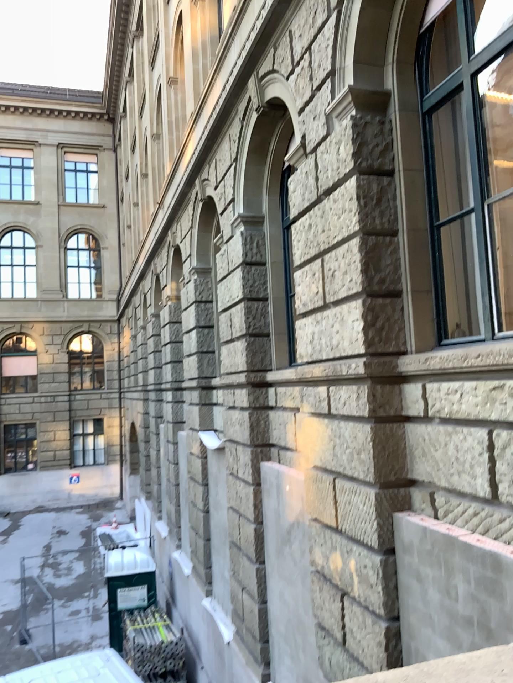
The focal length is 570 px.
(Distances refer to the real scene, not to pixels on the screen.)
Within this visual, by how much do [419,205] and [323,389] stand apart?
174cm

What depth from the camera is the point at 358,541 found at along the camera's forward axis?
15.6ft

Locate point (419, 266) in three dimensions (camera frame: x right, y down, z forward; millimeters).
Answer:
(1347, -553, 4676)

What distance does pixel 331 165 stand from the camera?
4934 millimetres

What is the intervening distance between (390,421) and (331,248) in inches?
60.6

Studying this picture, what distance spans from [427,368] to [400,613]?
1.89 metres

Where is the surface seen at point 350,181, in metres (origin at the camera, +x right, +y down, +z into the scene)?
(0.79, -1.28, 4.78)

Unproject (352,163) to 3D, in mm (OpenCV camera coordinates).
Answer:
(813, -1432, 4758)

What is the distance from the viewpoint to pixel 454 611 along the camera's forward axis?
3.65m

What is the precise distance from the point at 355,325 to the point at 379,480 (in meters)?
1.27

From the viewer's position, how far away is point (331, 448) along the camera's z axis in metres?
4.92

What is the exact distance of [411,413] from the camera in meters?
4.41

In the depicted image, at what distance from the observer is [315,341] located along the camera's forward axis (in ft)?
16.3

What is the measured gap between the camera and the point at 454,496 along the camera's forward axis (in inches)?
155

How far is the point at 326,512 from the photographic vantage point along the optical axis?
4930 millimetres

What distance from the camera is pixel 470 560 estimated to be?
138 inches
